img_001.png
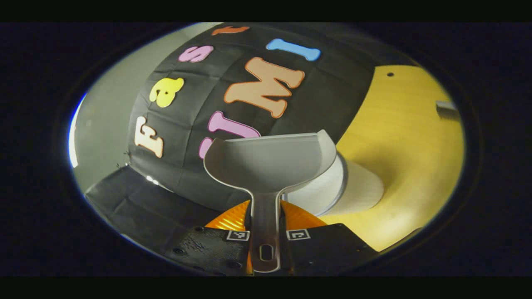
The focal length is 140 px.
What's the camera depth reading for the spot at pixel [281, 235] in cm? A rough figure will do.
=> approx. 7 centimetres
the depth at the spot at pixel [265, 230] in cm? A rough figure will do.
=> approx. 9 centimetres
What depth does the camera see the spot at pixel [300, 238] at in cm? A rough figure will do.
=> approx. 6 centimetres
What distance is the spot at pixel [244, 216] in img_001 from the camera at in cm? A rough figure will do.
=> approx. 10 centimetres
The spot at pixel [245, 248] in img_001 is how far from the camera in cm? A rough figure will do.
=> approx. 5 centimetres
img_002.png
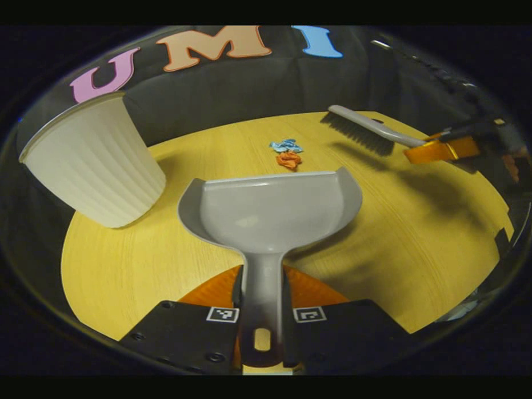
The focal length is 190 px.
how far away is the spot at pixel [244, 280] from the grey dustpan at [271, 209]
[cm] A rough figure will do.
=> approx. 12 centimetres
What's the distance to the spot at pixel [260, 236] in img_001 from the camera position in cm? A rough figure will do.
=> approx. 8 centimetres
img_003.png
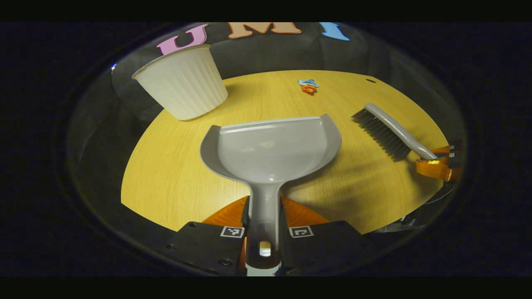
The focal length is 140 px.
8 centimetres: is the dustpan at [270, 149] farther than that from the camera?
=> yes
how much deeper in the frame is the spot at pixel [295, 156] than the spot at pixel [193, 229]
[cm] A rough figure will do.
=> approx. 12 centimetres
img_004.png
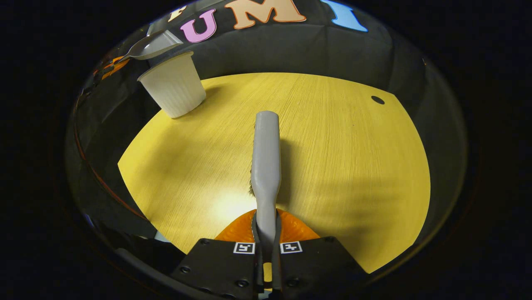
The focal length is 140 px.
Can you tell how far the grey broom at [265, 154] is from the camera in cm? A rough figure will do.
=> approx. 12 centimetres
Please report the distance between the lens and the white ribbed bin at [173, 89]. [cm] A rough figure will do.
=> approx. 21 centimetres
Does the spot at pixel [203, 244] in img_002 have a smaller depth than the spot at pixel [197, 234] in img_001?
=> no
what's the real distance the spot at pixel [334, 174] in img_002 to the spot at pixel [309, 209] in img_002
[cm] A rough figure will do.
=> approx. 7 centimetres
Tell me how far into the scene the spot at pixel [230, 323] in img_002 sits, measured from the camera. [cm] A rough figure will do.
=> approx. 6 centimetres
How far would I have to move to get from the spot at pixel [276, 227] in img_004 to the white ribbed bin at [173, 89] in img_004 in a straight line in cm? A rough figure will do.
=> approx. 33 centimetres
